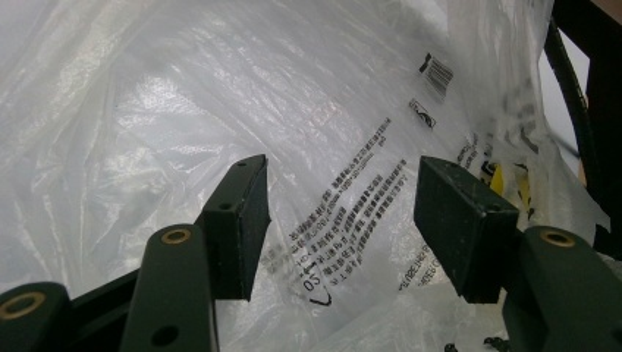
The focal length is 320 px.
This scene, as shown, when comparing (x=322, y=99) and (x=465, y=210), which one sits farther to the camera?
(x=322, y=99)

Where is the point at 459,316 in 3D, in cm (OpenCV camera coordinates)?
(6.3, 5.9, 13.3)

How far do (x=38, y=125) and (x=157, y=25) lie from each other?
2.58 inches

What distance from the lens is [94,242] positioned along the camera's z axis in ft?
0.307

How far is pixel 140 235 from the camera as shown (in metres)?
0.100

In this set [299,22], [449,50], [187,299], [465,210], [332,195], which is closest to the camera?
[187,299]

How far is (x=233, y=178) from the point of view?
8.6cm

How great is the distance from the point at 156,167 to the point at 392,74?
0.150 meters

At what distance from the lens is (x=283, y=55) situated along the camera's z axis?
166mm

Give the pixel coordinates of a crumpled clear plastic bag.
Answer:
[219, 94]

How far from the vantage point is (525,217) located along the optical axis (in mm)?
156

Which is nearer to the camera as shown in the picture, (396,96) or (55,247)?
(55,247)

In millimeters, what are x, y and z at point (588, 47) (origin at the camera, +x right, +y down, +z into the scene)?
(348, -159, 392)

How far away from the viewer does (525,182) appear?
0.169 m

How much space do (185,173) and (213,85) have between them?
0.148 ft

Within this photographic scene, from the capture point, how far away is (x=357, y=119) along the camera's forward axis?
16.8 centimetres

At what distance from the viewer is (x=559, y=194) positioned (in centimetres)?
15.9

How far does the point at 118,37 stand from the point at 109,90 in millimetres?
27
